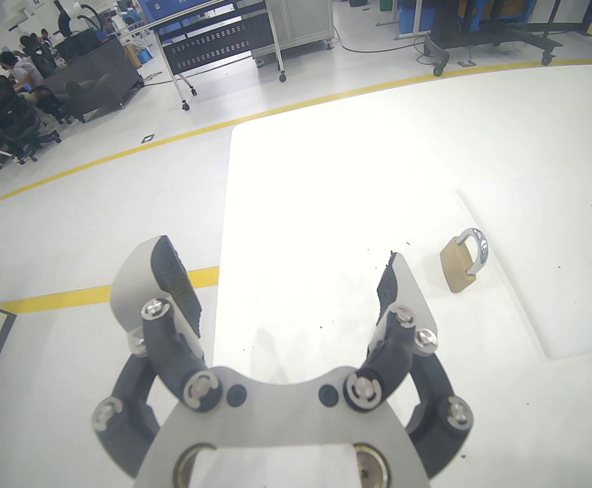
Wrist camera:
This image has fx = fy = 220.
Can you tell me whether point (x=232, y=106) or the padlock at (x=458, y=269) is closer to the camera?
the padlock at (x=458, y=269)
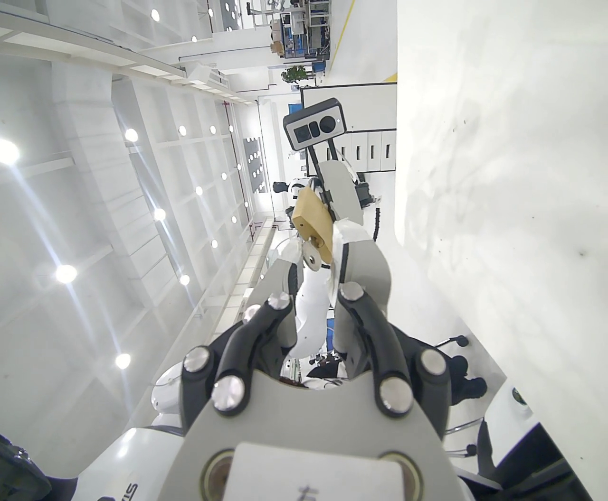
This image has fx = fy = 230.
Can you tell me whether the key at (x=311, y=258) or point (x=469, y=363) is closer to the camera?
the key at (x=311, y=258)
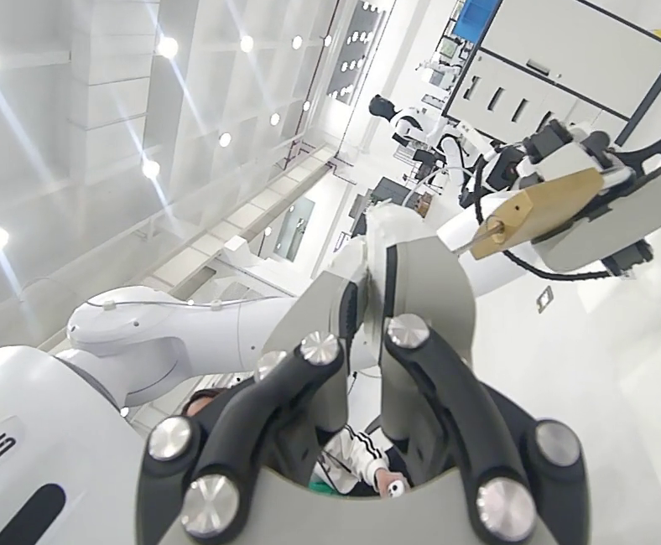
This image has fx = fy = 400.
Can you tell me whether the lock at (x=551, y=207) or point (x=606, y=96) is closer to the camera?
the lock at (x=551, y=207)
